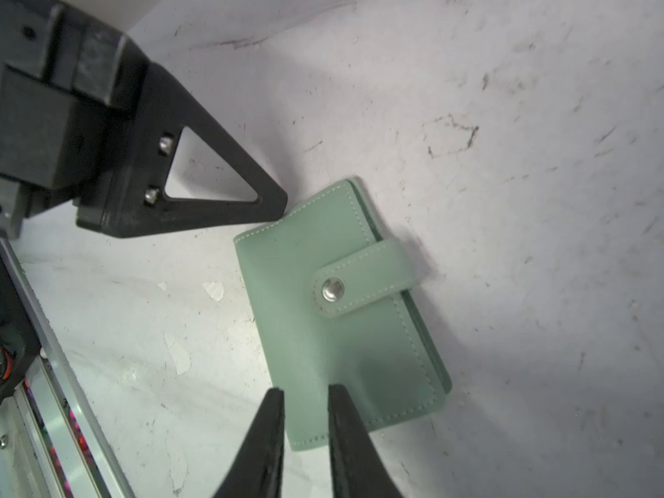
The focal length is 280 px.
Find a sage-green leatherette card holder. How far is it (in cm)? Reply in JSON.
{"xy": [356, 341], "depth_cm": 12.8}
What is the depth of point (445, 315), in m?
0.126
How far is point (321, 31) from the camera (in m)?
0.182
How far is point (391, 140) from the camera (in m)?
0.150
